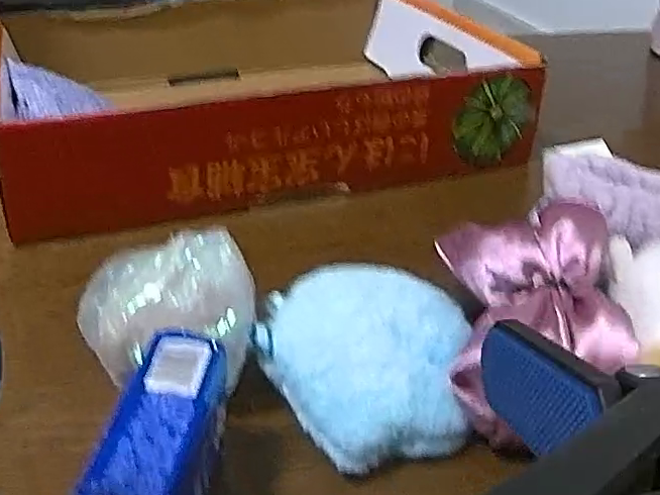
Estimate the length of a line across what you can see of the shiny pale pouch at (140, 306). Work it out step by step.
Actual size ≈ 6.5 cm
Edges: (78, 304), (257, 311)
Size in the image = √((257 - 78)² + (311 - 304)²) = 179 px
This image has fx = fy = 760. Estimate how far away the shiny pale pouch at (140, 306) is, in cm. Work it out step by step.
Depth = focal length · actual size / size in the image = 760 · 6.5 / 179 = 27.6 cm
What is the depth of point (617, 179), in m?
0.338
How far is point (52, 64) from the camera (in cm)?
56.4
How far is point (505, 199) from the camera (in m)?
0.418
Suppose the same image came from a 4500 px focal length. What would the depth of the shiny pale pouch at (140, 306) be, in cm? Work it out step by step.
Depth = focal length · actual size / size in the image = 4500 · 6.5 / 179 = 163.4 cm
